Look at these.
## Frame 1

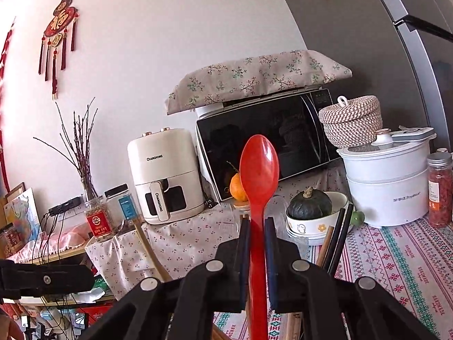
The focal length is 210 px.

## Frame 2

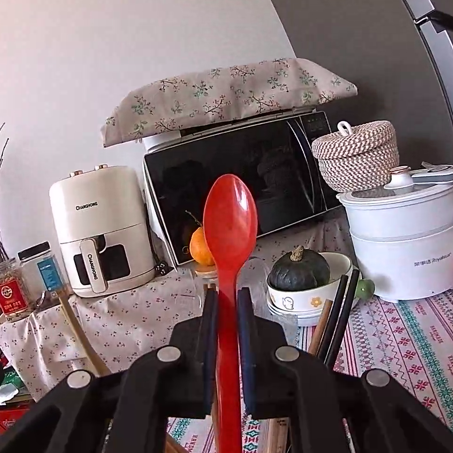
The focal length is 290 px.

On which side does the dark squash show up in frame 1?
right
